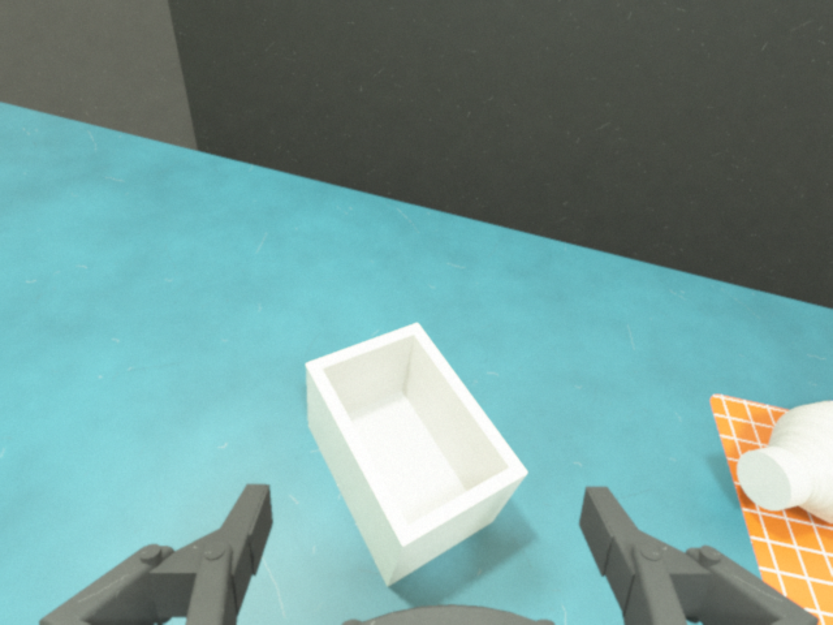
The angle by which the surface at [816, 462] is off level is 34°.
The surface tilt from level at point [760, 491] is 90°.
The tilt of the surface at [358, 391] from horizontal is 90°.
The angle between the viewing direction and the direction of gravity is 43°.
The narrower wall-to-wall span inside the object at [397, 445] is 5.2 cm.
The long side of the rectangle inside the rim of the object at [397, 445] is 8.2 cm.
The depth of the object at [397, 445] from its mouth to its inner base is 5.4 cm.
